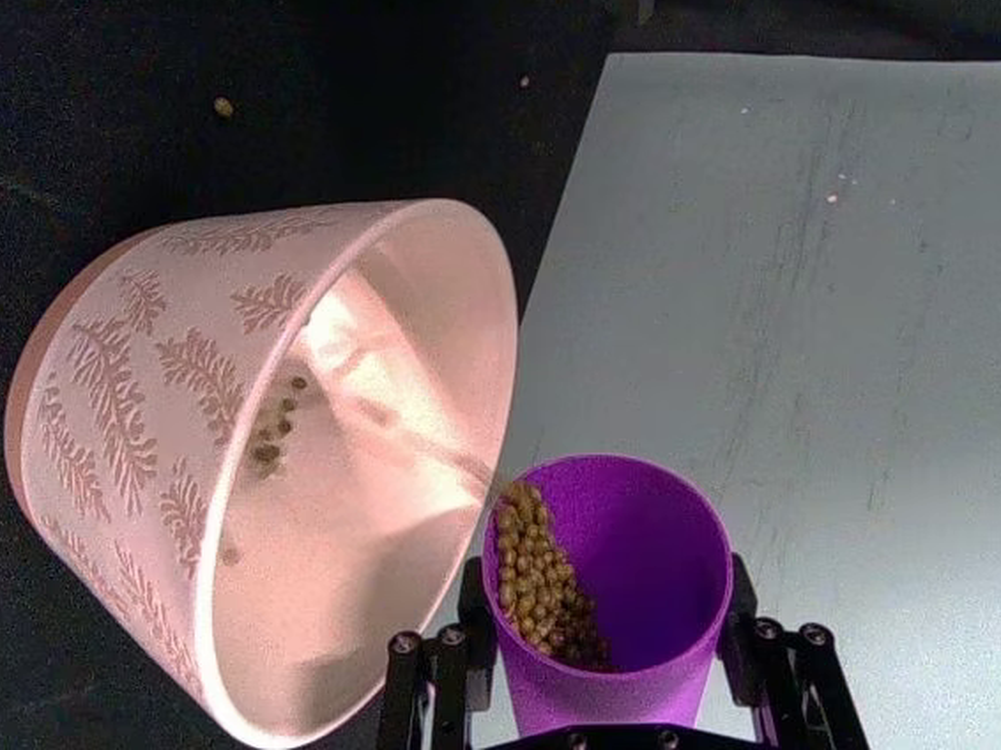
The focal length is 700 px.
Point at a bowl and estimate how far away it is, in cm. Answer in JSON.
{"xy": [137, 374], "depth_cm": 13.3}
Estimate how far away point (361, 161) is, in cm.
26.1
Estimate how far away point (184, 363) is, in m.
0.128
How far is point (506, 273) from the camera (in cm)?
20.9
